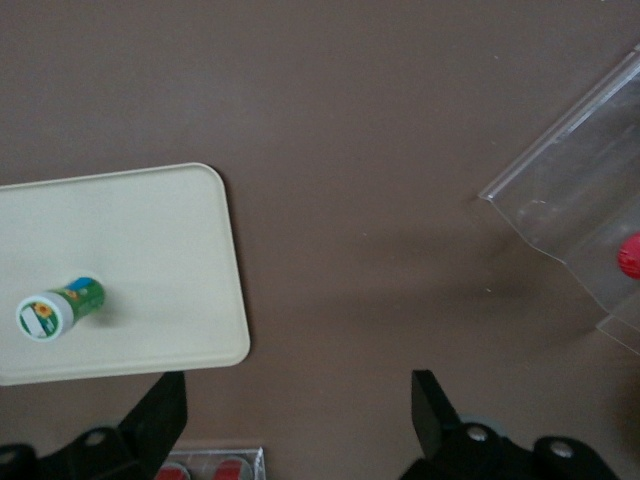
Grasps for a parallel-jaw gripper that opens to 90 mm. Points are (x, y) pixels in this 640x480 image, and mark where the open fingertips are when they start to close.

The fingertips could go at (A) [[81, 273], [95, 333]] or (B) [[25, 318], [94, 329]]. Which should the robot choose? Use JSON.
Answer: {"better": "B", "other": "slips"}

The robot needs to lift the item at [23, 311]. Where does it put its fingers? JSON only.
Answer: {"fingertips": [[40, 282], [76, 336]]}

